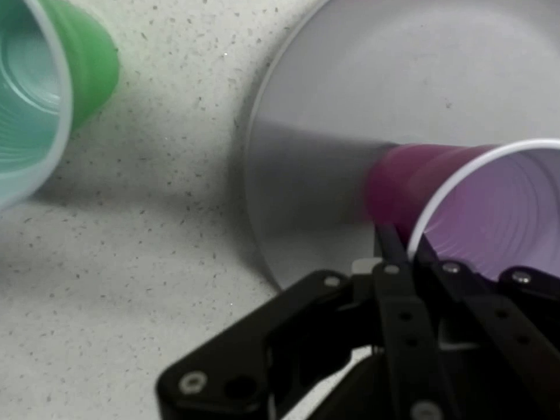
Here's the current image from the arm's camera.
The camera sees the magenta cup near (404, 177) at a depth of 0.195 m.
Seen from the camera, the point at (392, 336) lies at a depth of 0.089 m.
The distance between the camera and the point at (331, 219) comes out to 0.277 m.
Measured from the camera, the farther of the point at (357, 387) and the point at (181, 332) is the point at (181, 332).
Looking through the camera, the point at (177, 231) is about 0.278 m away.
From the look of it, the point at (482, 50) is 0.245 m from the camera.
The point at (557, 143) appears at a camera distance of 0.141 m.
